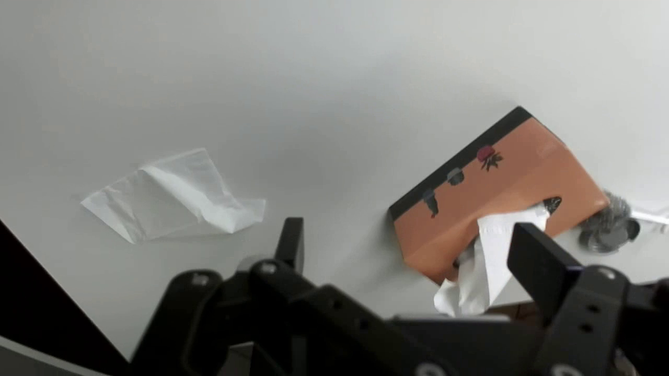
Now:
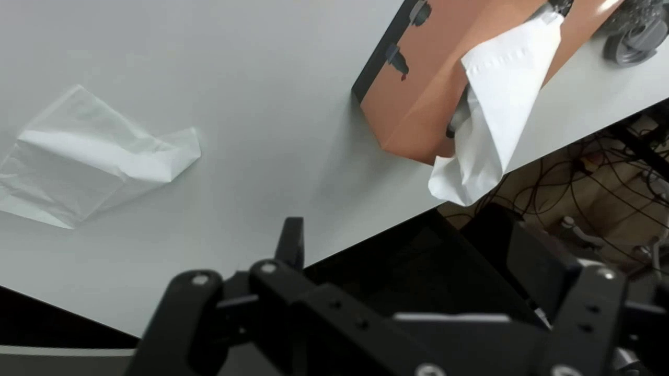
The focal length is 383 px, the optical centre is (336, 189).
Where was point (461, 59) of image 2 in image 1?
[477, 219]
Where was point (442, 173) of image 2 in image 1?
[445, 292]
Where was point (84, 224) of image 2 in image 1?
[144, 243]
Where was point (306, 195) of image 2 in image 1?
[323, 275]
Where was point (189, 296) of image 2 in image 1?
on the gripper
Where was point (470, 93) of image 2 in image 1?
[477, 242]
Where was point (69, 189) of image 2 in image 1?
[152, 214]
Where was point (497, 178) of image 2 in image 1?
[485, 308]
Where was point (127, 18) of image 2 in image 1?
[259, 119]
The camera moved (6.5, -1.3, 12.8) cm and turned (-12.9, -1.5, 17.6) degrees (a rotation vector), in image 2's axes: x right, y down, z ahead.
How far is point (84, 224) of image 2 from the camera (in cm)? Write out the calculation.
Same point in image 1: (144, 243)
Lens distortion: small
Corrected for the turn = (144, 243) rotated by (12.9, 1.5, -17.6) degrees = (172, 210)
Parallax in x = 172 − 84 = 88 px
Pixels from centre = 172 − 336 = -164 px
Depth = (focal length × move right − pixels from centre × move ahead) ÷ parallax = (383 × 6.5 − (-164) × 12.8) ÷ 88 = (2489.5 − (-2099.2)) ÷ 88 = 4588.7 ÷ 88 = 52.1 cm
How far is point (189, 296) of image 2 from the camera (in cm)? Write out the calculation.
Same point in image 1: it moves with the camera, so can't triangulate
Depth by eye ≈ 10.0 cm
